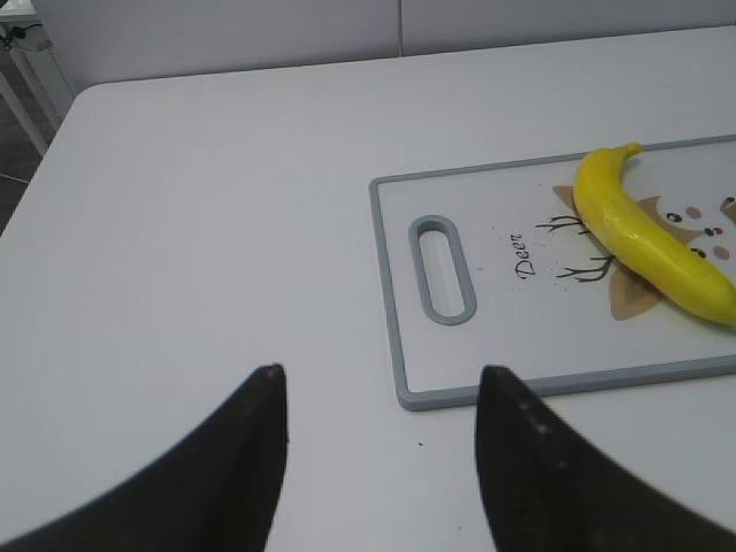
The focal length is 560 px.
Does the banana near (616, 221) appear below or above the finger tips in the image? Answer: above
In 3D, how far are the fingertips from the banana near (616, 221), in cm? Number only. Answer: 35.7
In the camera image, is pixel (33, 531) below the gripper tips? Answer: yes
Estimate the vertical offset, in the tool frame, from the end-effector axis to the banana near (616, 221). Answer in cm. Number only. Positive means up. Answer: -4.9
